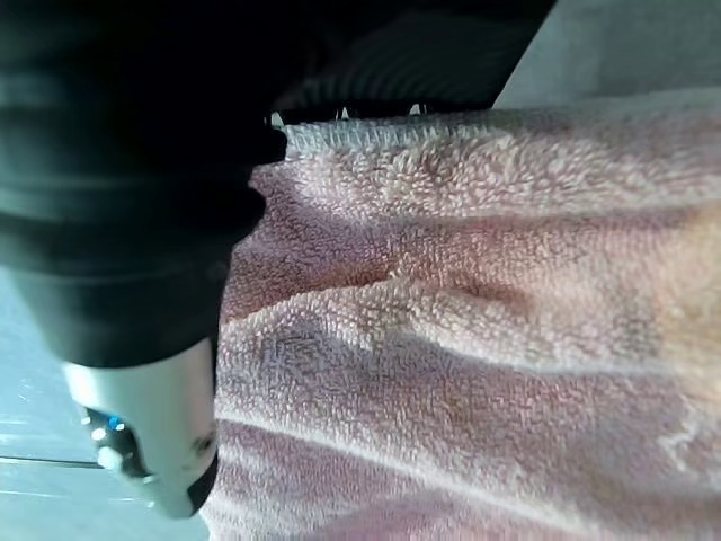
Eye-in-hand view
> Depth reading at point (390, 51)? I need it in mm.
91
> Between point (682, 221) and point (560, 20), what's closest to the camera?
point (682, 221)
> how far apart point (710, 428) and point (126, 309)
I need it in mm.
201
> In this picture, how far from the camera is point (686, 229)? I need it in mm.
122
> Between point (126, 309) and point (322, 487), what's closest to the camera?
point (126, 309)
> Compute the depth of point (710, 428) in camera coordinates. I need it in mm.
135
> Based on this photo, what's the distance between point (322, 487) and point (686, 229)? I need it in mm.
158
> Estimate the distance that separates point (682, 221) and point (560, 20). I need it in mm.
105
